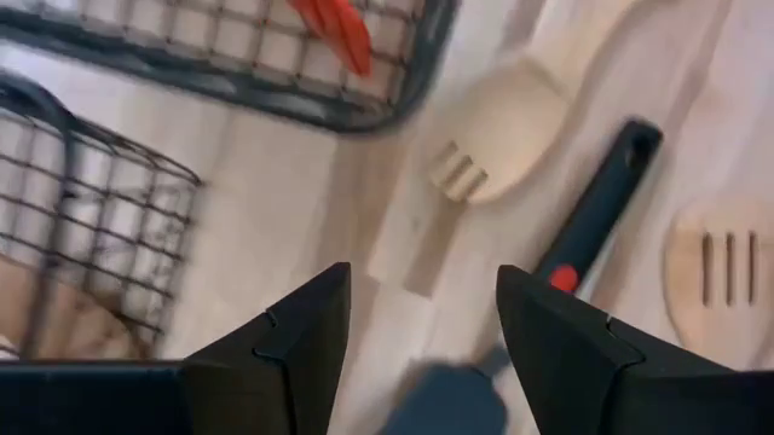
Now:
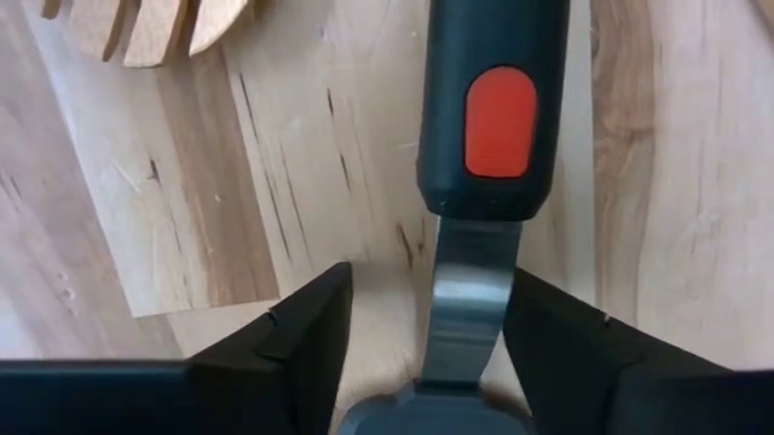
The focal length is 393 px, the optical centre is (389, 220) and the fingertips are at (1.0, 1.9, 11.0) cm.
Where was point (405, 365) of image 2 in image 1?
[464, 356]
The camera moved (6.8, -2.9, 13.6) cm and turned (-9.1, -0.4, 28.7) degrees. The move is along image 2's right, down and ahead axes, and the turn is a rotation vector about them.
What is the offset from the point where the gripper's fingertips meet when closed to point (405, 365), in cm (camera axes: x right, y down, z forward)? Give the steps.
In image 1: (464, 356)
Lens distortion: small
With the camera's turn undone = (464, 356) rotated by (9.1, 0.4, -28.7) degrees = (504, 241)
Disparity in y = 241 - 365 = -124 px
Pixels from centre = 241 - 220 = 21 px
Depth = (focal length * move down - pixels from centre * move ahead) / disparity = (393 * (-2.9) - 21 * 13.6) / (-124) = (-1139.7 - 285.6) / (-124) = -1425.3 / (-124) = 11.5 cm
Right of the camera = (x - centre x) * depth / focal length = (405 - 389) * 11.5 / 393 = 0.5 cm
Down from the camera = (y - centre y) * depth / focal length = (365 - 220) * 11.5 / 393 = 4.2 cm
Offset = (right, down, depth) - fingertips = (0.5, 4.2, 11.5) - (1.0, 1.9, 11.0) = (-0.5, 2.3, 0.5) cm
If I closed now, would that point be between the fingertips? no
